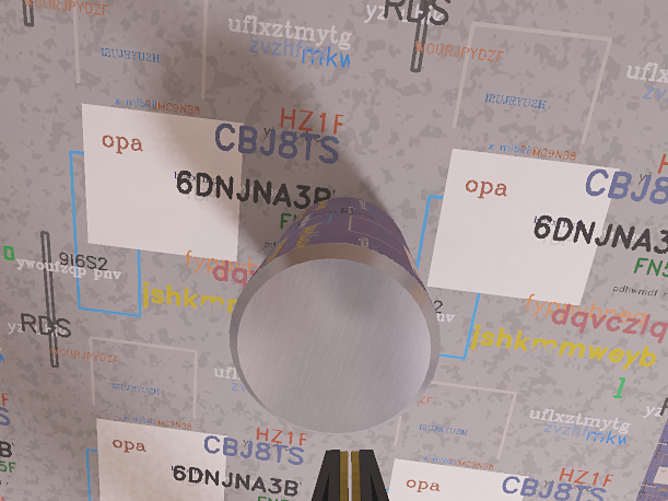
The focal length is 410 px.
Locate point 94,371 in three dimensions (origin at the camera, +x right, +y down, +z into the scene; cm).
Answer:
(-16.0, 8.0, 27.9)

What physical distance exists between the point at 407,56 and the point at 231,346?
169 millimetres

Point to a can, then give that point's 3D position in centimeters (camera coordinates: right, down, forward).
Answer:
[337, 323], at (0.1, 2.4, 13.8)

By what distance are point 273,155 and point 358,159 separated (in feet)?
0.155

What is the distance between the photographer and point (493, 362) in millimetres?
260

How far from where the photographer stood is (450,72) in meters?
0.216

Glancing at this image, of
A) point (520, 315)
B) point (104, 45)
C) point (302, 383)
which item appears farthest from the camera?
point (520, 315)

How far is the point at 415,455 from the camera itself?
11.11 inches

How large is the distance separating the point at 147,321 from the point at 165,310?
0.015 meters

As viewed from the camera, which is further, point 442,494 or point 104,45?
point 442,494

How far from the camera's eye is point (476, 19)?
209 mm

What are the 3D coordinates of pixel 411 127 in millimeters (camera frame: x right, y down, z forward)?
(42, -67, 225)

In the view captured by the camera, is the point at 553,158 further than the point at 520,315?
No

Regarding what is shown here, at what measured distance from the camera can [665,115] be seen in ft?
0.707

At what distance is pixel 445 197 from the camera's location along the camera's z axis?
23.4 cm

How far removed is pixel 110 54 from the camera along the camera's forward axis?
22.4cm

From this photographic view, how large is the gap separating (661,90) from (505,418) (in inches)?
8.23

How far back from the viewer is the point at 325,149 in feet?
0.756
